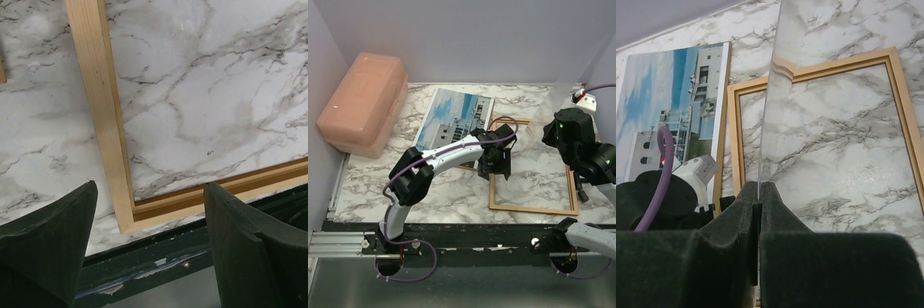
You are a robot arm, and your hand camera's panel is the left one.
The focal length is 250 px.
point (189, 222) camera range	30 centimetres
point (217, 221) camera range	11 centimetres
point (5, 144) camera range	17 centimetres
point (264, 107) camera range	22 centimetres
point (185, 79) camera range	18 centimetres
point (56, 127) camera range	17 centimetres
